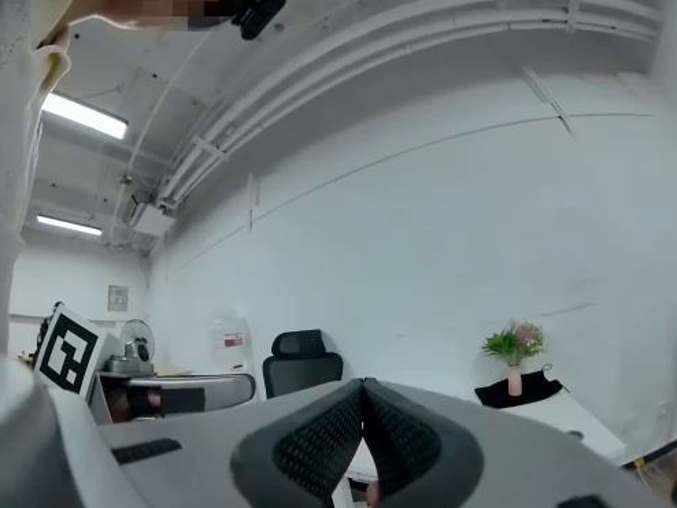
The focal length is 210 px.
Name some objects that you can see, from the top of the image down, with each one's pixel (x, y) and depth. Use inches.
- green potted plant: [517, 343], 27.5 in
- black office chair: [300, 360], 44.8 in
- pink vase: [514, 373], 27.4 in
- black cloth: [536, 386], 26.1 in

